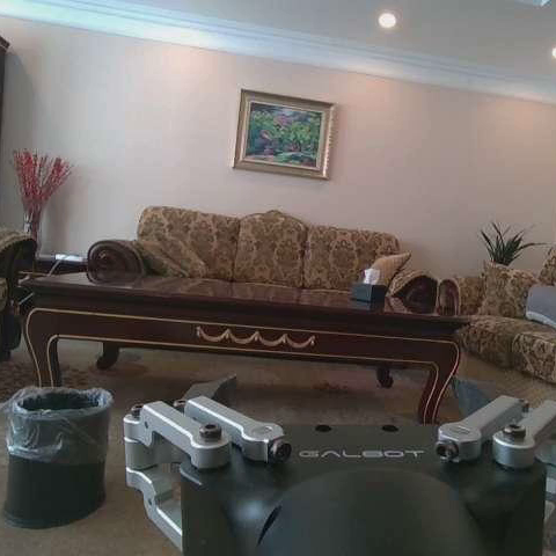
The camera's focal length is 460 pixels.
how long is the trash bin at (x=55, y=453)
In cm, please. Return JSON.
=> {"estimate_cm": 34.7}
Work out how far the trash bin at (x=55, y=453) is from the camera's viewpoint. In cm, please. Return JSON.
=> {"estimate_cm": 105.0}
